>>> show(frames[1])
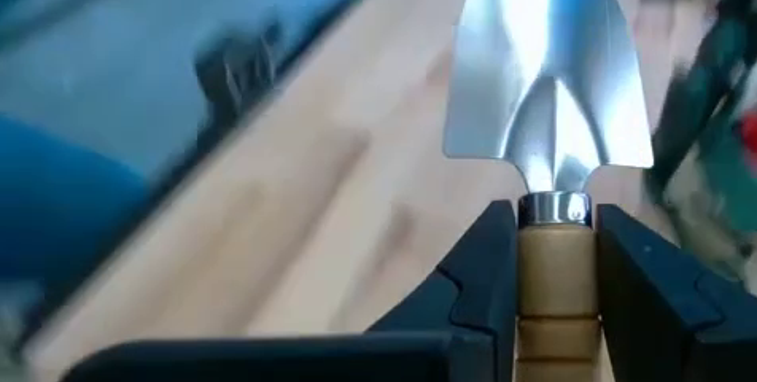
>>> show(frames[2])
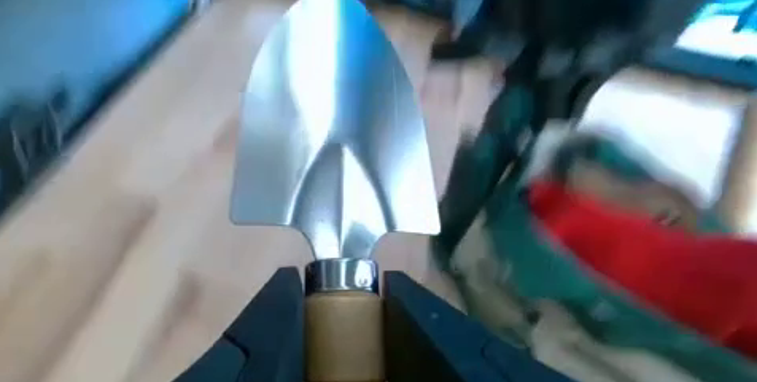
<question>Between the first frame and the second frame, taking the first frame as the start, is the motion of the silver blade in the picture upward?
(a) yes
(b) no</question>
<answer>(b) no</answer>
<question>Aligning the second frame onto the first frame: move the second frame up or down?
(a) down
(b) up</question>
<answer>(b) up</answer>
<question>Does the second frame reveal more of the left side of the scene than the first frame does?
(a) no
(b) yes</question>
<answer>(a) no</answer>
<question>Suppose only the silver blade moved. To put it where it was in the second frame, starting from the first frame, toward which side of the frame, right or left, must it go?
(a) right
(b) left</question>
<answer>(b) left</answer>
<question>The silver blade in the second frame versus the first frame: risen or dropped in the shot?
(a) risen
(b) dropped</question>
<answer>(b) dropped</answer>
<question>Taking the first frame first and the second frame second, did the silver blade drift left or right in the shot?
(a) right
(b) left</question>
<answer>(b) left</answer>
